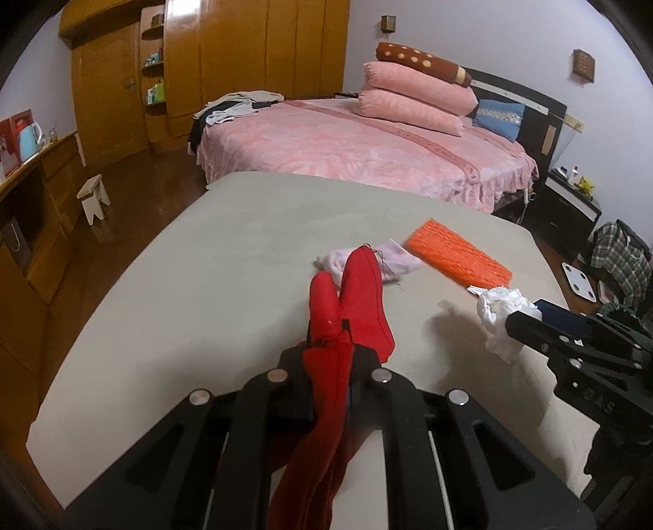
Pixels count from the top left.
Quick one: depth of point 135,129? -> 80.7 inches
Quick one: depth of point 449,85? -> 36.7 inches
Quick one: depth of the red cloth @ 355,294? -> 5.0 inches
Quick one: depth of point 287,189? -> 14.7 inches
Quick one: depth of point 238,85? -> 85.5 inches
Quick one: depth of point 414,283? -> 9.6 inches
